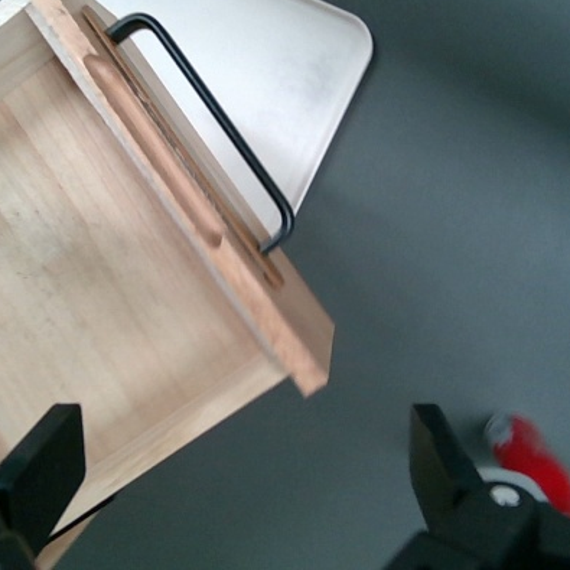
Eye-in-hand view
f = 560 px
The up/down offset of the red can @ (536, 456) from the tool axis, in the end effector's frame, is 7.4 inches down.
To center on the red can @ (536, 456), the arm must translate right.
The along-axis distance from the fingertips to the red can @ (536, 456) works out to 11.9 inches.
